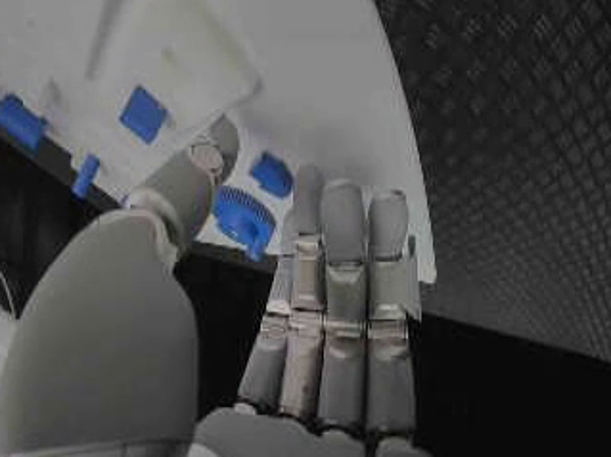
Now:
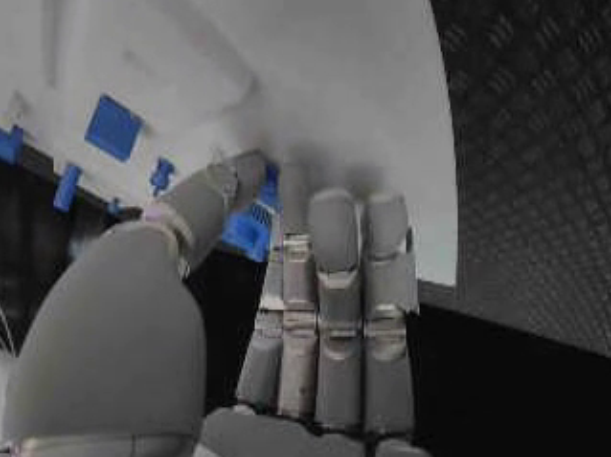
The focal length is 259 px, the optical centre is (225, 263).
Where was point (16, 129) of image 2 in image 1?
[42, 119]
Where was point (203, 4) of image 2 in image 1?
[226, 21]
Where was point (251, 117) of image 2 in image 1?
[256, 113]
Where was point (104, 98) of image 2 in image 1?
[138, 89]
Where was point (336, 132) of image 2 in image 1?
[321, 126]
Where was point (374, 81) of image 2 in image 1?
[346, 81]
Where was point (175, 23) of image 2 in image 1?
[205, 32]
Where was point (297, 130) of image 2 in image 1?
[292, 125]
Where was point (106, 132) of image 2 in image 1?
[138, 116]
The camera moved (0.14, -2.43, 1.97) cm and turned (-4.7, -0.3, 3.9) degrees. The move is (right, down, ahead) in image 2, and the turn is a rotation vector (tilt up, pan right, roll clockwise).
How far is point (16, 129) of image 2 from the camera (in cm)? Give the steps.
Same point in image 1: (42, 119)
Lens distortion: too large to triangulate
Estimated depth ≈ 21.0 cm
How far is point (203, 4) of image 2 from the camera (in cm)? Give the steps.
Same point in image 1: (226, 21)
Lens distortion: too large to triangulate
Estimated depth ≈ 5.5 cm
